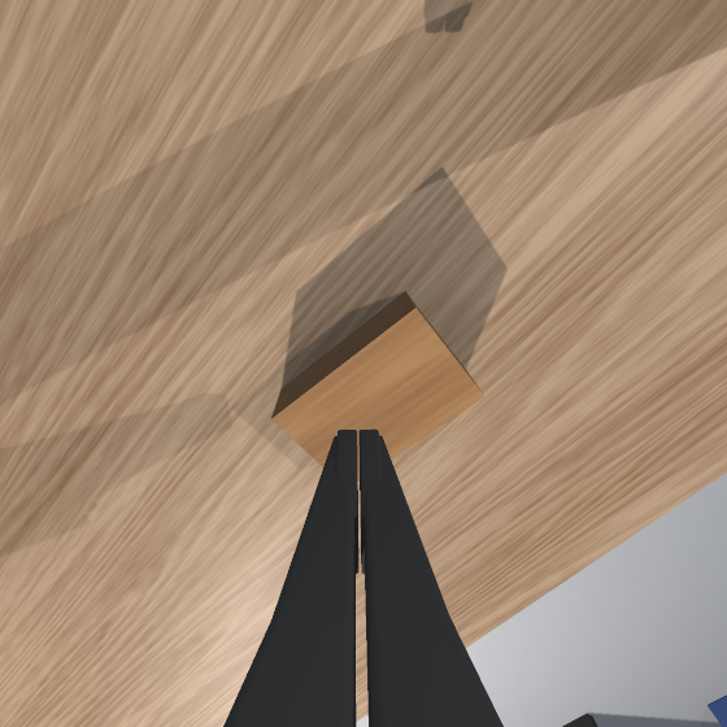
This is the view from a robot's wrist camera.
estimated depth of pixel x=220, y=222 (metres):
0.166
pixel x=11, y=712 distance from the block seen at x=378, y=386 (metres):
0.420
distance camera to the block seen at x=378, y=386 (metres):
0.168
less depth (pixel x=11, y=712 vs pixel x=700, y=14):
pixel x=700, y=14
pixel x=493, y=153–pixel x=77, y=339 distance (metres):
0.209
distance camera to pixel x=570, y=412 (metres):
0.213
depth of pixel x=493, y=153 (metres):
0.160
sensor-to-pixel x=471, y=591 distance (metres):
0.271
